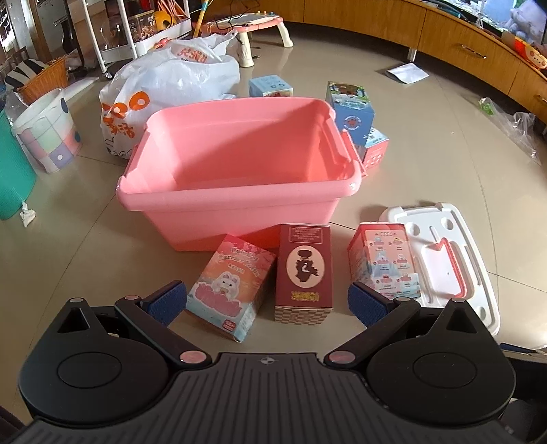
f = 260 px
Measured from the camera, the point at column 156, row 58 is 16.2 in away.
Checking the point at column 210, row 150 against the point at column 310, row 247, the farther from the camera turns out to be the point at column 210, row 150.
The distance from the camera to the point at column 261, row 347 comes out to 12.1 in.
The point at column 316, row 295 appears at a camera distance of 10.4 in.
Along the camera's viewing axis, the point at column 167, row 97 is 15.5 in out.
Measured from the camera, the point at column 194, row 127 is 14.6 in away.
